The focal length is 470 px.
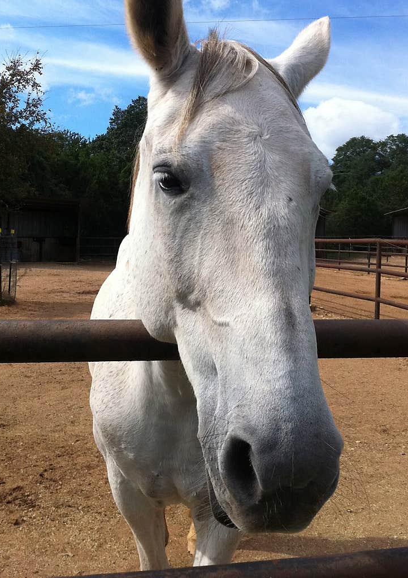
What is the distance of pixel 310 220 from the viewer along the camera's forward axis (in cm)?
126

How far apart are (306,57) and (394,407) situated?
4.60m

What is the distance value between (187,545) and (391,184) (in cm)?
4804

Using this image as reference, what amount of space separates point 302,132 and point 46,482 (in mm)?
3360

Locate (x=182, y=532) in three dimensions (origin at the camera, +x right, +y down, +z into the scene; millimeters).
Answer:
(-146, 1676, 3244)

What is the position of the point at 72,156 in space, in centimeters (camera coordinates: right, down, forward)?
(-877, -886, 3100)

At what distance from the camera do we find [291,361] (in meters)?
0.93

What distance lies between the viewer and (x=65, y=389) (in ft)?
18.5

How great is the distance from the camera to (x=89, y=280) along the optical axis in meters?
15.9

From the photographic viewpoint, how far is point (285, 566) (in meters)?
0.96

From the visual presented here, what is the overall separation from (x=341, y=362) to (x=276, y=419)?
6.63 meters

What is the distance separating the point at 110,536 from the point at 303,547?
4.08 ft

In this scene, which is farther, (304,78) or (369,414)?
(369,414)

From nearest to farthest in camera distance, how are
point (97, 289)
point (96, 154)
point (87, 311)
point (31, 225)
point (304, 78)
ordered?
point (304, 78), point (87, 311), point (97, 289), point (31, 225), point (96, 154)

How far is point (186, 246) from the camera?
3.94ft

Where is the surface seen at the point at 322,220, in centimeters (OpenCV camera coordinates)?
(641, -372, 2521)

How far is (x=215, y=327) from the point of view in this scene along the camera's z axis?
3.61 feet

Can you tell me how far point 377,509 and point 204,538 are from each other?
2076 millimetres

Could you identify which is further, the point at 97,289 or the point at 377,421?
the point at 97,289

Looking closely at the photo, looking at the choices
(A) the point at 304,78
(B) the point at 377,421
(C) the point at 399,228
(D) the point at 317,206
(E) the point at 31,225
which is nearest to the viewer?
(D) the point at 317,206

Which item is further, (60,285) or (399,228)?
(399,228)

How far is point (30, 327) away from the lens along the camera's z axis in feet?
3.58

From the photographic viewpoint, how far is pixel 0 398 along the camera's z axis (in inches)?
206
